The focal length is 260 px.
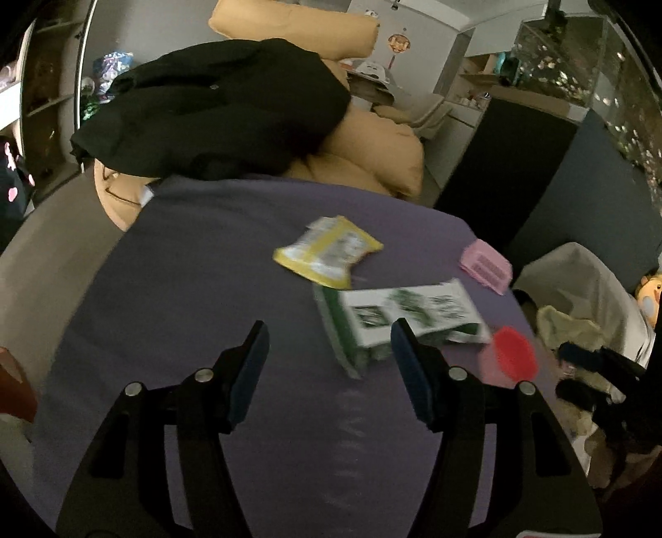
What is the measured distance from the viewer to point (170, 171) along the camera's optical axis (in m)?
0.305

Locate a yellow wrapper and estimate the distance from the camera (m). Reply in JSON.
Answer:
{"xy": [331, 253], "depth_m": 0.250}

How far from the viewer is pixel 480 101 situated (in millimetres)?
2062

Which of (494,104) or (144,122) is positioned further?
(494,104)

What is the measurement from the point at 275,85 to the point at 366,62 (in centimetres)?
261.0

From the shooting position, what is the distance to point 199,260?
0.743 ft

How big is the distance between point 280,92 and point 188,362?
1.769 feet

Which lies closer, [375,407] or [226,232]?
[375,407]

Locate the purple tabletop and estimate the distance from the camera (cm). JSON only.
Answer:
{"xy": [199, 290], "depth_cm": 20.2}

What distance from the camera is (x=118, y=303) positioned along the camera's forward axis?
0.164m

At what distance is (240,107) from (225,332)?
0.373 metres

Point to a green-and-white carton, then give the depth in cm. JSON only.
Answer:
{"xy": [376, 320], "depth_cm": 18.7}

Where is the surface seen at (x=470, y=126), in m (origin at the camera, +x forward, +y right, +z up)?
(1.963, 1.420, 1.371)

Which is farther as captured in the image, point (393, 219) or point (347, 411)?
point (393, 219)

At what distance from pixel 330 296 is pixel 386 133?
457 mm

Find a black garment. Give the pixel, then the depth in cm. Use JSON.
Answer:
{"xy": [215, 108], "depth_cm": 34.4}

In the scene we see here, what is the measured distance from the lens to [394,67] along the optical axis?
3.033 m

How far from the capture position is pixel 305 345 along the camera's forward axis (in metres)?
0.191

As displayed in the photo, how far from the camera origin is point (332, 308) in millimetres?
191

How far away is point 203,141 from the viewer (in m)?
0.305

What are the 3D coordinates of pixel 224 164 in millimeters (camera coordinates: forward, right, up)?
(327, -149, 145)
